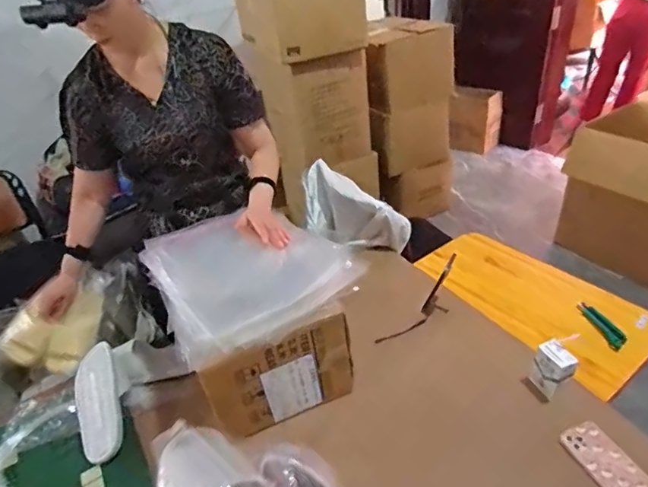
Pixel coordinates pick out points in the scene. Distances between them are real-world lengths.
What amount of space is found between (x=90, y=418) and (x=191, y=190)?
55.3cm

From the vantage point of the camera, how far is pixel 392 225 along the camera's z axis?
4.046 ft

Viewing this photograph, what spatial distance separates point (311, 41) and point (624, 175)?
1.306 metres

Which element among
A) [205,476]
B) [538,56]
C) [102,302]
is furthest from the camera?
[538,56]

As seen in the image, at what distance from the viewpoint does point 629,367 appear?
2.978ft

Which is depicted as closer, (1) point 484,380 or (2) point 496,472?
(2) point 496,472

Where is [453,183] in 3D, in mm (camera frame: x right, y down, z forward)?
(677, -313, 2348)

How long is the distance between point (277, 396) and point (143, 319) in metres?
0.613

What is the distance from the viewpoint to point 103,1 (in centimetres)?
83.0

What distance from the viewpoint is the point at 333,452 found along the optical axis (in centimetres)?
106.9

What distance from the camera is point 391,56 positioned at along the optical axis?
6.933 ft

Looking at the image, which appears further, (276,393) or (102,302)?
(102,302)

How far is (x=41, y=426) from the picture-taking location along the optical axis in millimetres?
919

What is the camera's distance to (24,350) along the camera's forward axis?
3.659 feet

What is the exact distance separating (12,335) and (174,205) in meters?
0.514

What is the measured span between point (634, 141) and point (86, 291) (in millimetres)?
1915

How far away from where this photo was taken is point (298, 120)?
1940 millimetres

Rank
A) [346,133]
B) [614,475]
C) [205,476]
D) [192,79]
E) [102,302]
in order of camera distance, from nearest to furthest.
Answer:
1. [205,476]
2. [614,475]
3. [192,79]
4. [102,302]
5. [346,133]

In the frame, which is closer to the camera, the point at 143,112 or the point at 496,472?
the point at 496,472

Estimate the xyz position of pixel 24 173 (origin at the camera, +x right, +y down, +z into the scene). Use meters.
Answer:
(-1.353, -0.316, 2.044)

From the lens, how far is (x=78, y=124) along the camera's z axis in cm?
103.4

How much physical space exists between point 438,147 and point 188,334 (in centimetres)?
179.6

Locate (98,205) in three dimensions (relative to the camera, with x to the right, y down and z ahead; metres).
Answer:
(-0.566, -0.095, 1.130)
